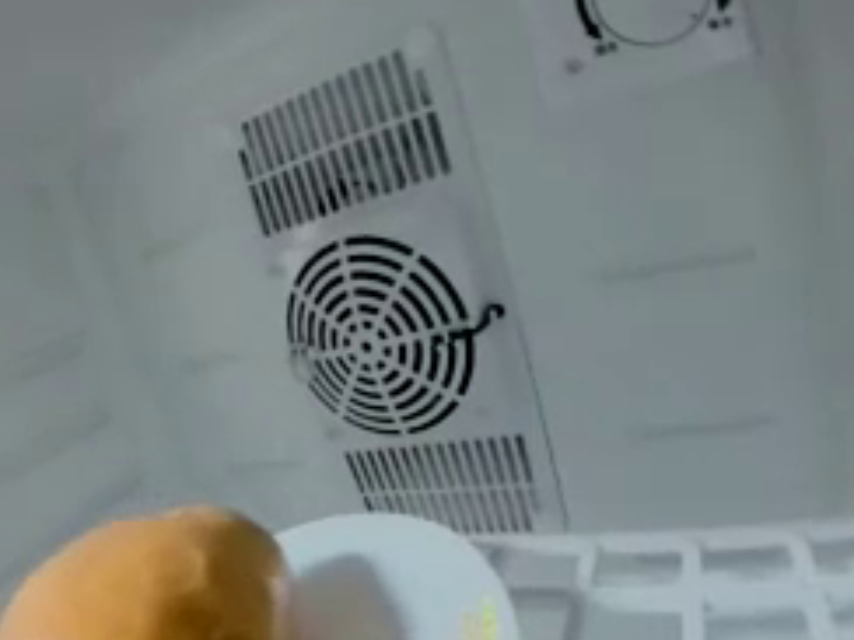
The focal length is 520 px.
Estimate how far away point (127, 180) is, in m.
0.214
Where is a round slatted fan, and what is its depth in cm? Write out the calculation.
Pixel: (379, 320)
Edges: (292, 292), (467, 379)
Size in the image = √((467 - 292)² + (379 - 292)²) = 195 px
Physical size ≈ 7.6 cm
Depth = focal length × physical size / size in the image = 520 × 7.6 / 195 = 20.3 cm
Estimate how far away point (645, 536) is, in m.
0.181
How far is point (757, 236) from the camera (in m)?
0.150
